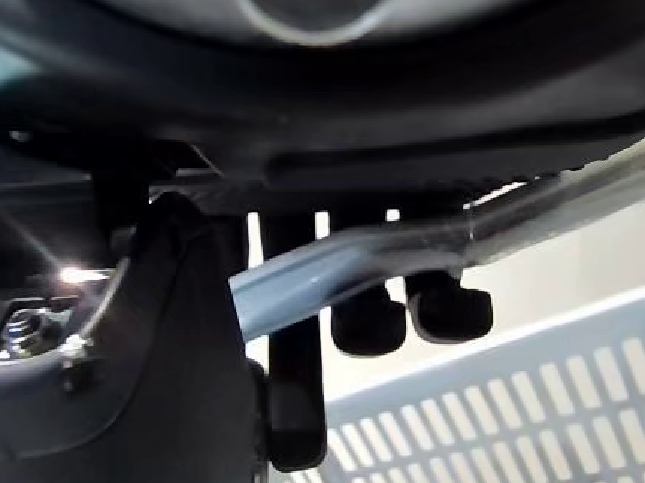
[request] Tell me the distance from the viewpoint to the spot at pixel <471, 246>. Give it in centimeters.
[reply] The distance between the lens and the spot at pixel <471, 246> is 10.4 centimeters.
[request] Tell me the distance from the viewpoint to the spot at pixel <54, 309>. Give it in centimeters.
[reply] The distance between the lens and the spot at pixel <54, 309> is 5.5 centimeters.
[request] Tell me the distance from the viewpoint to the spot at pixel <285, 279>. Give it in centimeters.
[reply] The distance between the lens and the spot at pixel <285, 279> is 10.2 centimeters.
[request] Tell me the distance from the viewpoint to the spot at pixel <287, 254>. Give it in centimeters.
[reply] The distance between the lens and the spot at pixel <287, 254> is 10.6 centimeters.
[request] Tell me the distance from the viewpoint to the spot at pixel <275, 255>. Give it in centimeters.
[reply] The distance between the lens and the spot at pixel <275, 255> is 11.1 centimeters.
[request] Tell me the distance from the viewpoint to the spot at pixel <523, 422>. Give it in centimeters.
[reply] The distance between the lens and the spot at pixel <523, 422> is 27.2 centimeters.
